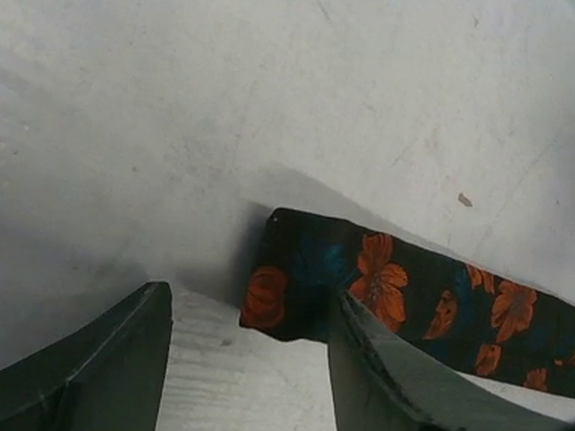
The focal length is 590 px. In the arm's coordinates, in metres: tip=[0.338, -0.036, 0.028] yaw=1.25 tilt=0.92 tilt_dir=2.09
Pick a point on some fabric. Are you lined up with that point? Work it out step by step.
Fabric: pixel (488, 326)
Spot straight below the gripper: (207, 282)
Error right in the picture ≈ 0.134 m
Error up in the picture ≈ -0.045 m
Picture right, in the arm's axes = (cos(yaw), sin(yaw)) = (cos(1.25), sin(1.25)) = (0.315, 0.949)
Picture up, in the arm's axes = (-sin(yaw), cos(yaw)) = (-0.949, 0.315)
Move = error right × picture right + error up × picture up = 0.134 × (0.315, 0.949) + (-0.045) × (-0.949, 0.315) = (0.085, 0.113) m
New position = tip + move = (0.338, -0.036) + (0.085, 0.113) = (0.423, 0.077) m
Distance to move = √(0.085² + 0.113²) = 0.141 m
Lined up (within 0.02 m)? 0.141 ≥ 0.02, so no
